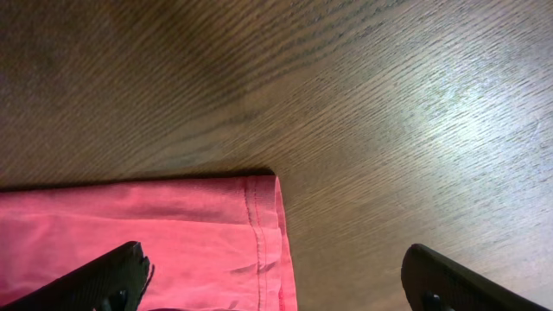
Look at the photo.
the wrinkled cloth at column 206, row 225 horizontal side vs hand: left
the wrinkled cloth forward distance from tips along the approach axis: 3.6 inches
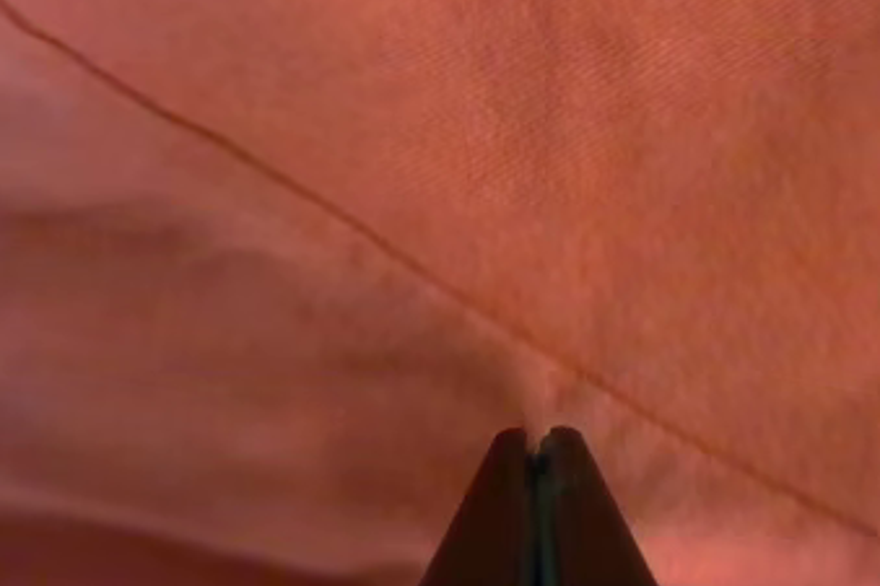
the wrinkled cloth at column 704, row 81 horizontal side vs hand: right
the wrinkled cloth forward distance from tips along the approach axis: 1.1 inches
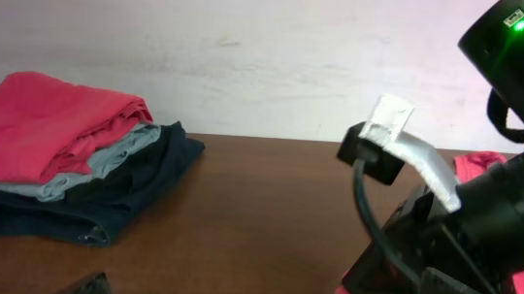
the wrinkled cloth at column 85, row 221 horizontal side vs hand: left
the grey garment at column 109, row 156 forward distance from tips along the approach axis: 11.7 inches
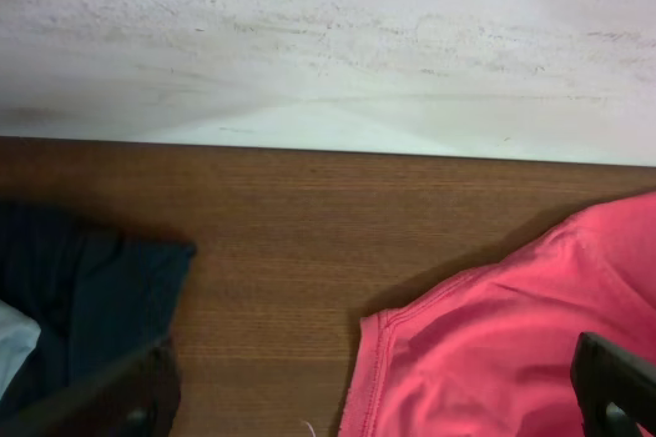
the wrinkled cloth at column 647, row 274 horizontal side vs hand: right
the wrinkled cloth at column 647, row 274 forward distance from tips along the approach axis: 7.5 inches
